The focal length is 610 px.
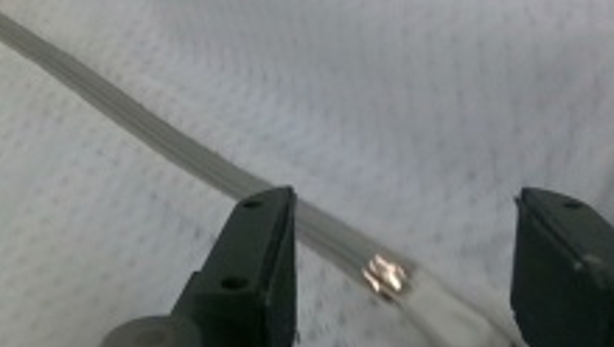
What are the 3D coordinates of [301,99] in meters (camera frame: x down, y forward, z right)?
(-0.023, 0.195, -0.001)

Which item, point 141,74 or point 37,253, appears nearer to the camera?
point 37,253

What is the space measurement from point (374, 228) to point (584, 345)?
0.08m

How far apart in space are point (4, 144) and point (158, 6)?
0.07 meters

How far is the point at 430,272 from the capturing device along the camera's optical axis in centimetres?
13.6

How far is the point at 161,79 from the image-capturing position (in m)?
0.21

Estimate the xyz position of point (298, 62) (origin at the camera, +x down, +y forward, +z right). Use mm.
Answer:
(-36, 200, -2)

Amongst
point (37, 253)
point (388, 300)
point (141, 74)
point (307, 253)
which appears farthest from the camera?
point (141, 74)

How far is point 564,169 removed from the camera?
0.482ft

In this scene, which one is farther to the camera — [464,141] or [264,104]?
[264,104]

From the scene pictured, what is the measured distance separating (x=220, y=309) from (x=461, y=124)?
11.3cm

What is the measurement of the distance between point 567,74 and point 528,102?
0.51 inches

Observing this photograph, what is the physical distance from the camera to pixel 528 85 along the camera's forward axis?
6.49 inches

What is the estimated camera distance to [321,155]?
17.5cm

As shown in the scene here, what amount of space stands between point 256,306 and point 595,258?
4.3 centimetres

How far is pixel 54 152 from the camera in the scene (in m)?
0.20

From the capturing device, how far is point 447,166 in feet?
0.53

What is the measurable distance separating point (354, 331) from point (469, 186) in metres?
0.05

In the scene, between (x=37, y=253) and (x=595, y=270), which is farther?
(x=37, y=253)

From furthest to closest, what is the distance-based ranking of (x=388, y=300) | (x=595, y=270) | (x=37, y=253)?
(x=37, y=253) > (x=388, y=300) > (x=595, y=270)

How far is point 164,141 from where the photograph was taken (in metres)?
0.19

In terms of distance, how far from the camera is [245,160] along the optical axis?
0.588ft

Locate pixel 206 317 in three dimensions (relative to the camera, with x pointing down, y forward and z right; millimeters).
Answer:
(17, 73, -12)
